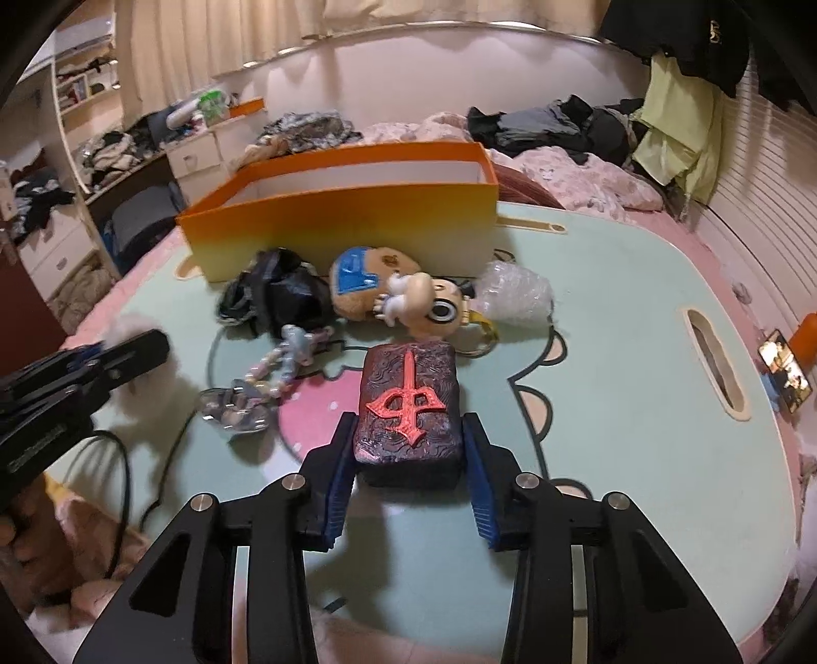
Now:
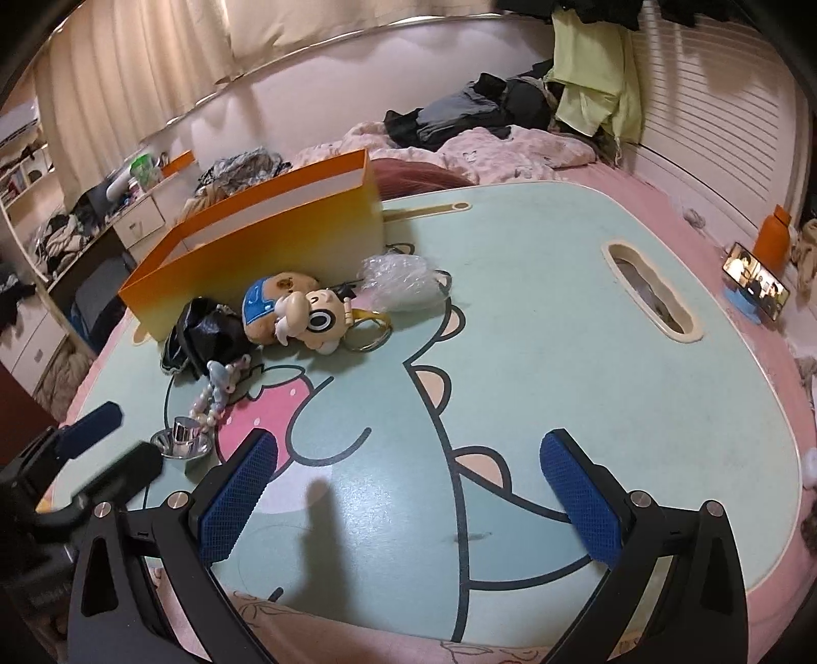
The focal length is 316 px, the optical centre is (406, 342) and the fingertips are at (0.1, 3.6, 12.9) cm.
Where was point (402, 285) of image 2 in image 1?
[522, 299]
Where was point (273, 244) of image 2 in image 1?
[373, 214]
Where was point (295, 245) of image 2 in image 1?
[399, 222]
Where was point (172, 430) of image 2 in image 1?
[224, 393]
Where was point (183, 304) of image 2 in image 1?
[253, 251]
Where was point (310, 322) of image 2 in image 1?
[432, 309]
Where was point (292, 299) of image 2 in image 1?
[417, 281]
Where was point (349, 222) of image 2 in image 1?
[462, 215]
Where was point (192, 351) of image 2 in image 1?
[268, 307]
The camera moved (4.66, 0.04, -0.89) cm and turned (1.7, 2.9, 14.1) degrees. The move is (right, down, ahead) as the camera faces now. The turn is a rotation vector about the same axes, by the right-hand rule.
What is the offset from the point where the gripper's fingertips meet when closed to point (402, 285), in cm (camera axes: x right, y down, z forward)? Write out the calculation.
In image 1: (522, 299)
Lens distortion: small
With the camera's turn undone = (522, 299) rotated by (-1.7, -2.9, -14.1) degrees = (491, 285)
Disparity in x = 491 - 402 = 89 px
Pixels from centre = 491 - 406 = 85 px
Depth = (focal length * move right - pixels from centre * move ahead) / disparity = (316 * 4.66 - 85 * (-0.89)) / 89 = (1472.56 - (-75.65)) / 89 = 1548.21 / 89 = 17.4 cm
Right of the camera = (x - centre x) * depth / focal length = (402 - 406) * 17.4 / 316 = -0.2 cm
Down from the camera = (y - centre y) * depth / focal length = (285 - 342) * 17.4 / 316 = -3.1 cm
Offset = (right, down, depth) - fingertips = (-0.2, -3.1, 17.4) - (0.1, 3.6, 12.9) = (-0.3, -6.7, 4.5) cm
Would closing now pinch that exact spot? no
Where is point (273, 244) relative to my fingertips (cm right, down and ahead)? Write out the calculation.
In image 1: (373, 214)
Lens distortion: too large to triangulate
Depth ≈ 18.4 cm
Right of the camera ≈ -8.6 cm
Down from the camera ≈ -6.4 cm
Offset = (right, down, depth) - fingertips = (-8.6, -6.4, 18.4) - (0.1, 3.6, 12.9) = (-8.7, -10.0, 5.5) cm
Would closing now pinch that exact spot? no
